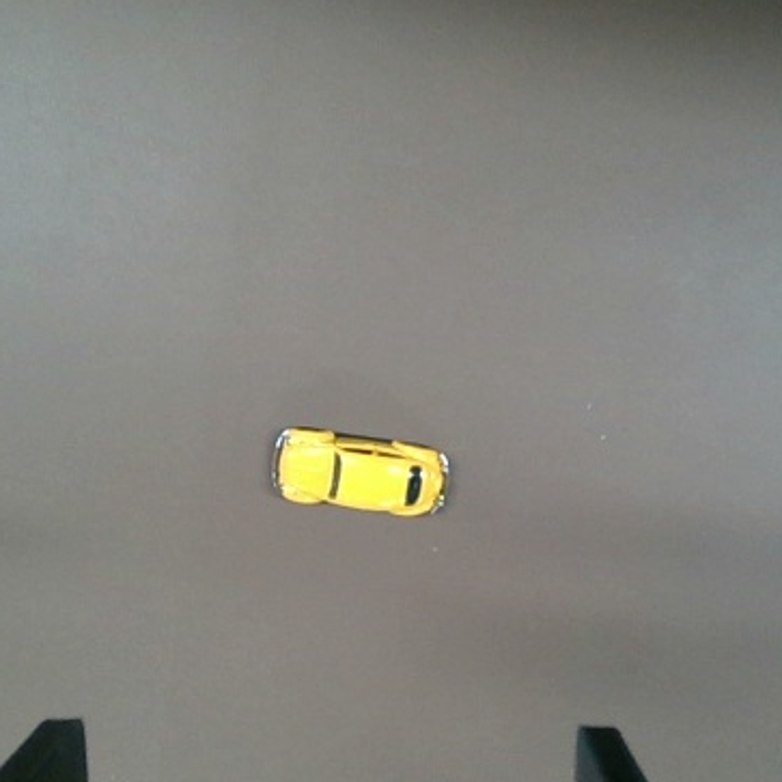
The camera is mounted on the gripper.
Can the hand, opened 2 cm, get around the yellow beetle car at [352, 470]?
Nope
